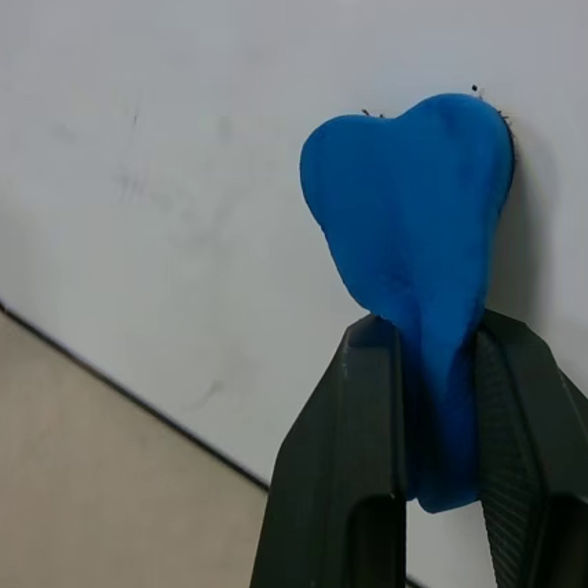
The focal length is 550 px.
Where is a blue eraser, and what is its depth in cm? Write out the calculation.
Position in the image: (406, 190)
Edge pixels: (397, 117), (476, 481)
Size in the image = √((476 − 397)² + (481 − 117)²) = 372 px
Physical size ≈ 6.1 cm
Distance from the camera = focal length × physical size ÷ size in the image = 550 × 6.1 ÷ 372 = 9.0 cm
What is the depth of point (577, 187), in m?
0.091
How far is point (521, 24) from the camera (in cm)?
8.5
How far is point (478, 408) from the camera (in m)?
0.084
